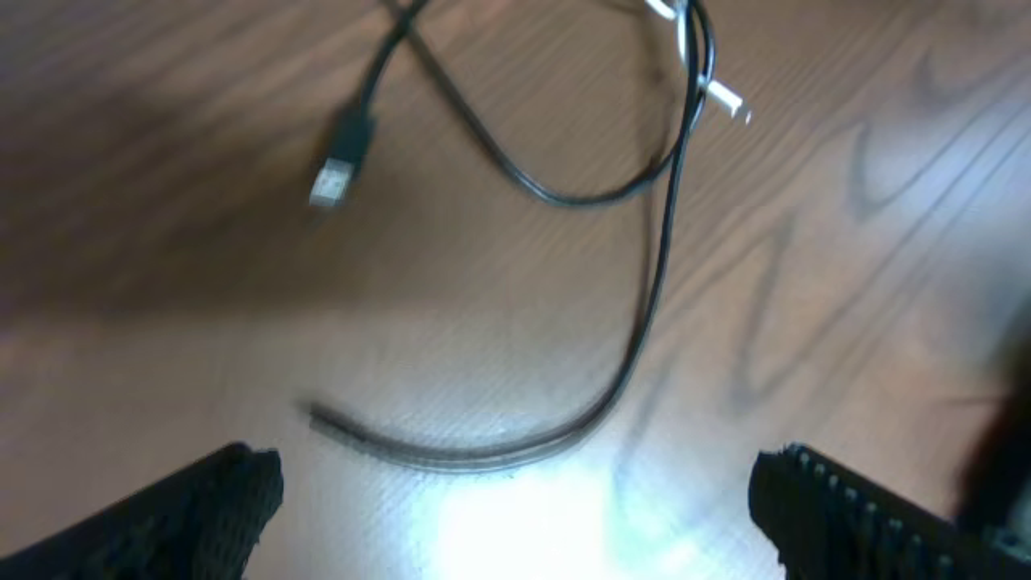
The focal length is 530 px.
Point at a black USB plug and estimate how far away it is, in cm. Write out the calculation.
Position in the image: (351, 136)
Opposite edges: (325, 206), (362, 108)
Apparent span = √((362 - 325)² + (206 - 108)²) = 105 px
Physical span ≈ 4.6 cm
Distance = focal length · physical span / apparent span = 530 · 4.6 / 105 = 23.2 cm
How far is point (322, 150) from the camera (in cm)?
22.0
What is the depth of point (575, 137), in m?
0.255
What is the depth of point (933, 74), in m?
0.334
